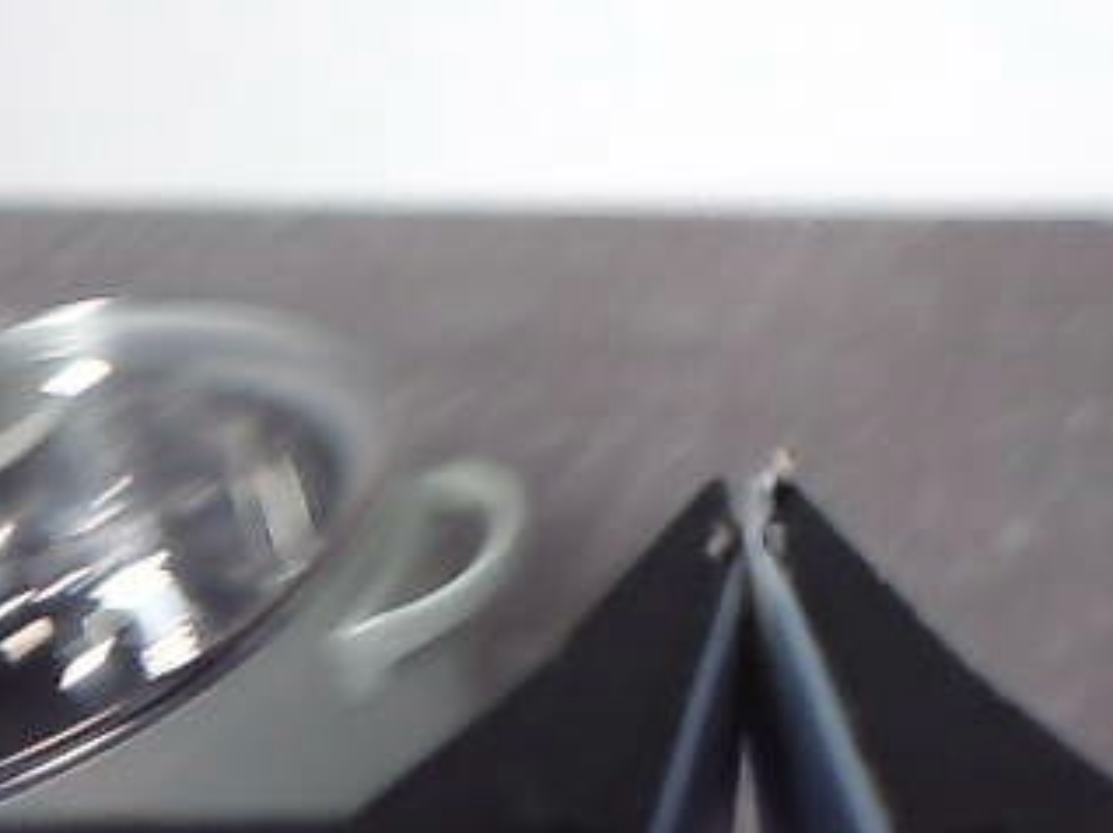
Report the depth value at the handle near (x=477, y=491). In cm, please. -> About 45.2 cm
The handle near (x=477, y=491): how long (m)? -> About 0.070 m
